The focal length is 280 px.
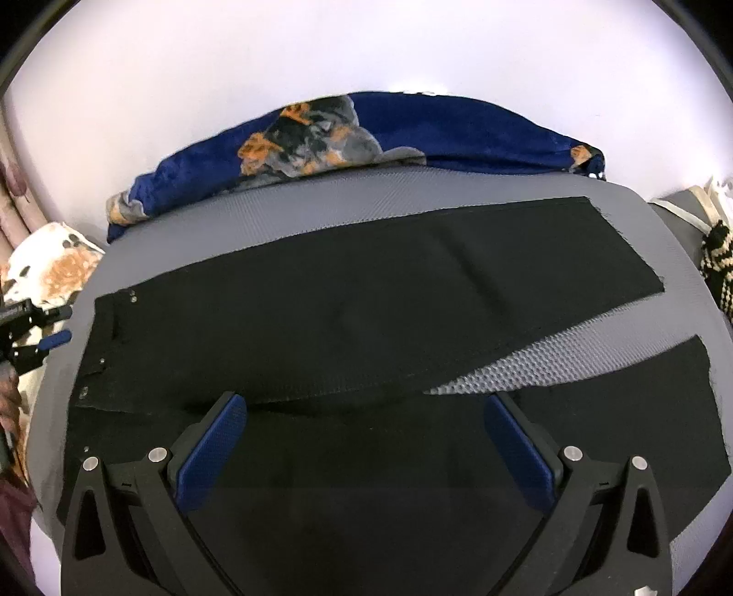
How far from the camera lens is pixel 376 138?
34.6 centimetres

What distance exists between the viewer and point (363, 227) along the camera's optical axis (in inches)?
12.18

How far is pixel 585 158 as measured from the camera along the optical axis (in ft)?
1.10

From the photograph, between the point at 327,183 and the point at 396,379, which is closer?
the point at 396,379

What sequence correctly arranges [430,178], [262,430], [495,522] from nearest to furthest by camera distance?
[495,522]
[262,430]
[430,178]

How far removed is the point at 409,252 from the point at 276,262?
0.14 meters

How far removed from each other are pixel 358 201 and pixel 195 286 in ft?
0.76

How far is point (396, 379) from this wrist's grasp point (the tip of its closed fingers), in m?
0.07

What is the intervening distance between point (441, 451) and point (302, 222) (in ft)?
0.98

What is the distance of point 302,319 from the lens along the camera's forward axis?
0.24 meters

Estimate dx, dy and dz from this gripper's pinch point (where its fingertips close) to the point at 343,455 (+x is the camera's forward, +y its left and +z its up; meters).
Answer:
(0.042, 0.015, -0.060)

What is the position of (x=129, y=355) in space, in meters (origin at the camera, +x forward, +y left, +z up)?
(0.229, 0.259, -0.049)

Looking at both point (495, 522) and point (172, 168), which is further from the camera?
point (172, 168)

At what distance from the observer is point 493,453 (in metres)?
0.16

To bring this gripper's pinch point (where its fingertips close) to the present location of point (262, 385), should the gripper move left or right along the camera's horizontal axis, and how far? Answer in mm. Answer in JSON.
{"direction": "left", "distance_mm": 77}

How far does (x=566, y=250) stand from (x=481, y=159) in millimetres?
197

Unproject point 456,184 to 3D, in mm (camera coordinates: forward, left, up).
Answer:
(355, -130, 177)

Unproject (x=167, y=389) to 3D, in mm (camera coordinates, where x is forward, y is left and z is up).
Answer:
(196, 172, -69)

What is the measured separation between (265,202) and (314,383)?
1.018 ft

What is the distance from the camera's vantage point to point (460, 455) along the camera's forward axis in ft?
0.53

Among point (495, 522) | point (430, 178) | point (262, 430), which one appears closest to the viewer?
point (495, 522)

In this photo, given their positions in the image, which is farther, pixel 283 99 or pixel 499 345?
pixel 283 99

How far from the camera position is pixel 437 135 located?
34.0 centimetres

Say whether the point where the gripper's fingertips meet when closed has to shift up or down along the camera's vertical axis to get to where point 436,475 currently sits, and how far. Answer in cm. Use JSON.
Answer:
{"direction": "down", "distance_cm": 6.9}

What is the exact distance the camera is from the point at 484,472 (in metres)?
0.15

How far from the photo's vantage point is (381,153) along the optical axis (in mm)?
360

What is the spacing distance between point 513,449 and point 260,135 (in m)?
0.47
